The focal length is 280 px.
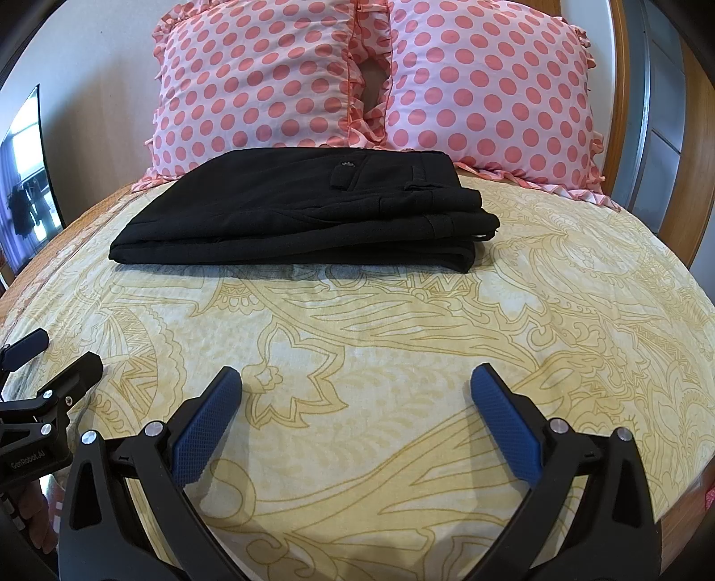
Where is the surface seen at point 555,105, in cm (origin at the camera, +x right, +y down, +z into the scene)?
(30.9, -28.8, 26.9)

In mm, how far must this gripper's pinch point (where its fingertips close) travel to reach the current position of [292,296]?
58

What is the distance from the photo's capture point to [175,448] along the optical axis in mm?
56

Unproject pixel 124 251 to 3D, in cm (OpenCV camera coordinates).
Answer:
(-20.8, -3.5, 17.9)

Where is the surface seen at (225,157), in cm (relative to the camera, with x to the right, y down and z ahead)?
(-18.0, -18.1, 31.3)

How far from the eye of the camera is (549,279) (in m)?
0.17

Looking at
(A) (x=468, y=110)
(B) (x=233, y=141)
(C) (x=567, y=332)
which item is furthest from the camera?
(B) (x=233, y=141)

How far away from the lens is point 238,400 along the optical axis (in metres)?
0.10

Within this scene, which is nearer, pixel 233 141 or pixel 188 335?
pixel 188 335

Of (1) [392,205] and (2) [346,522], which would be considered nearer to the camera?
(2) [346,522]

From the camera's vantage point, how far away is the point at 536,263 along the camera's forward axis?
7.14 inches

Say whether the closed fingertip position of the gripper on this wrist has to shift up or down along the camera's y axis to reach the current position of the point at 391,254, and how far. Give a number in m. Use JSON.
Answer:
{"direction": "up", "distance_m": 0.059}

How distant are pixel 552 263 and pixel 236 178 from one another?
322mm

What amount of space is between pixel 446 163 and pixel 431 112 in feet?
0.47

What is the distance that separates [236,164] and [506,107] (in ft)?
1.26

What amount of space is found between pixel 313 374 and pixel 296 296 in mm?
54

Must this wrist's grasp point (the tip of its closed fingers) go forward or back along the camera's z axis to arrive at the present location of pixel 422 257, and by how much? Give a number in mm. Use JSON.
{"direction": "forward", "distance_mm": 42}

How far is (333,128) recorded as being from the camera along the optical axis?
37.5 centimetres

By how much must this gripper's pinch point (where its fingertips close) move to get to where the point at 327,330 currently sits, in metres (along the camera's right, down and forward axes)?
(-0.016, -0.017, 0.007)

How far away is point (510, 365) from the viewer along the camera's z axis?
115 millimetres

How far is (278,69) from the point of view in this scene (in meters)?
0.33

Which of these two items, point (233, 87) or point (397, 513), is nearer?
point (397, 513)

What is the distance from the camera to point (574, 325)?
13.1cm

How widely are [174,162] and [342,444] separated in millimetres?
549

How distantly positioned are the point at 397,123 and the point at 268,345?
1.278ft

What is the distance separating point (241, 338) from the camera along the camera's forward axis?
0.13 metres

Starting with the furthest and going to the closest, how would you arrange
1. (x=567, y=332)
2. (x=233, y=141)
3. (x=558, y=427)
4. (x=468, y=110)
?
(x=233, y=141) > (x=468, y=110) > (x=567, y=332) > (x=558, y=427)
